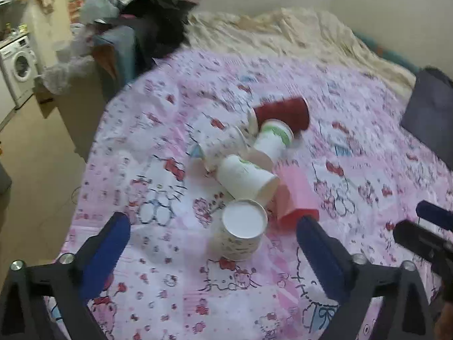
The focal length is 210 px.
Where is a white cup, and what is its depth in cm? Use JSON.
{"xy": [246, 179], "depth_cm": 28.4}
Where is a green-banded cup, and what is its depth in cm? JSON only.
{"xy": [273, 140], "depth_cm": 35.6}
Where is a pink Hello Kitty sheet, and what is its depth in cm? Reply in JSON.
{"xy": [362, 157], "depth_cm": 40.4}
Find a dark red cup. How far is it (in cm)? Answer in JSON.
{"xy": [282, 113], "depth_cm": 41.0}
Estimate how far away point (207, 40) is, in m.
0.985
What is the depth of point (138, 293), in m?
0.198
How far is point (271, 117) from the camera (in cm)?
41.1
